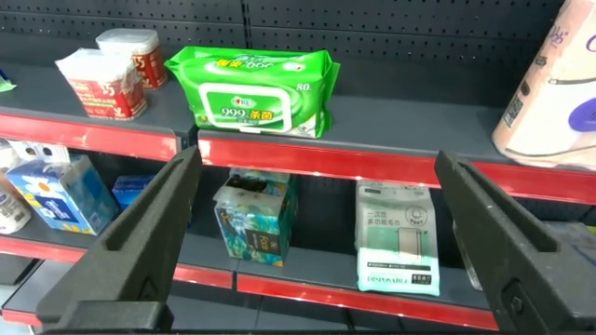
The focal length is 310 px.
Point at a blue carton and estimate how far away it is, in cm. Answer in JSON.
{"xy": [131, 184], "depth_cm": 69.6}
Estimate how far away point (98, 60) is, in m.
0.405
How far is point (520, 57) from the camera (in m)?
0.567
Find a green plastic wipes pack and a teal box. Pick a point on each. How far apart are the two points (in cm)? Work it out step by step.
Green plastic wipes pack: at (257, 91), depth ≈ 36.0 cm
Teal box: at (62, 189), depth ≈ 62.6 cm
Offset in the image plane ≈ 45.3 cm
Depth offset = 62.6 - 36.0 = 26.6 cm
Distance = √(offset in the image plane² + depth offset²) = √(45.3² + 26.6²) = 52.5 cm
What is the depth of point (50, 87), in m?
0.500
